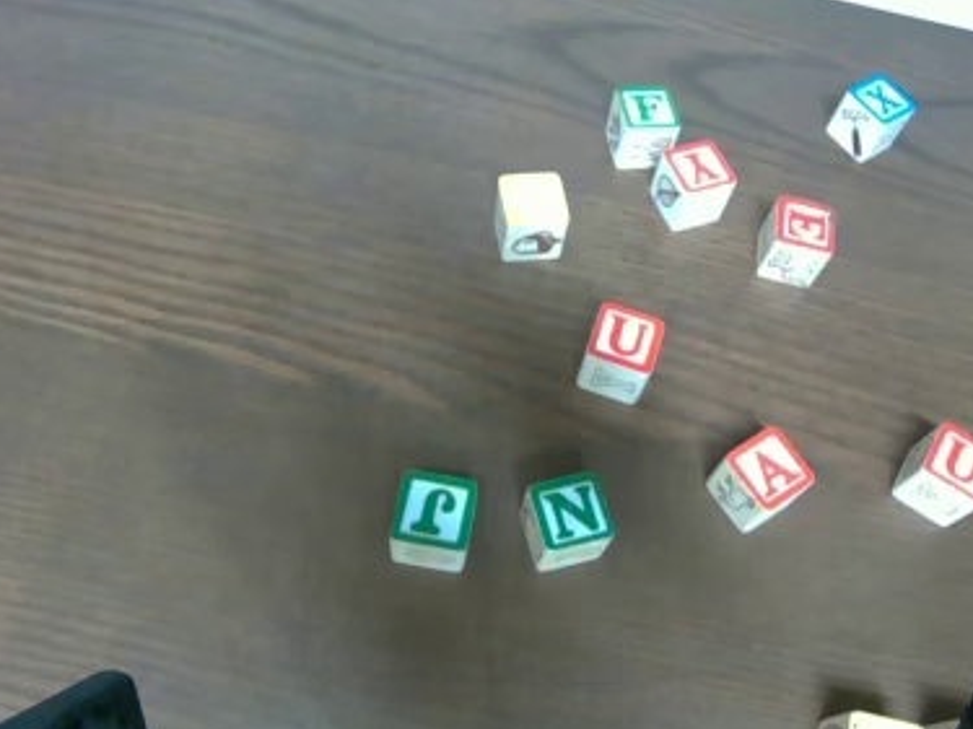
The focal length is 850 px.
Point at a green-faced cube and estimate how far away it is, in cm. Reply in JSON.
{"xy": [432, 525], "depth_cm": 32.8}
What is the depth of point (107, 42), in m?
0.453
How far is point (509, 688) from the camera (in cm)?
33.4
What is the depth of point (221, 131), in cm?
43.6
